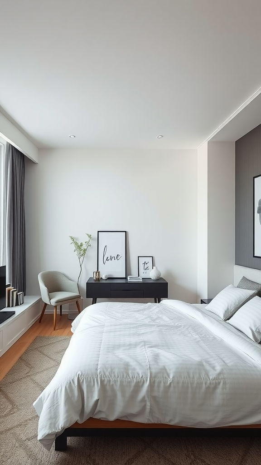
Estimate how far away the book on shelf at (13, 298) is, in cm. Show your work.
Opposite edges: (13, 288), (13, 306)
True size ≈ 24.2 cm
Size in pixels = 306 - 288 = 18 px
Focal length ≈ 300 px
Depth = focal length * true size / size in pixels = 300 * 24.2 / 18 = 403.3 cm
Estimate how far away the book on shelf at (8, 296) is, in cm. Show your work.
Opposite edges: (9, 286), (7, 307)
True size ≈ 28.2 cm
Size in pixels = sqrt((9 - 7)^2 + (307 - 286)^2) = 21 px
Depth = focal length * true size / size in pixels = 300 * 28.2 / 21 = 402.9 cm
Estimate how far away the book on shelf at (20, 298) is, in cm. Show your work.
Opposite edges: (20, 291), (20, 305)
True size ≈ 18.6 cm
Size in pixels = 305 - 291 = 14 px
Depth = focal length * true size / size in pixels = 300 * 18.6 / 14 = 398.6 cm
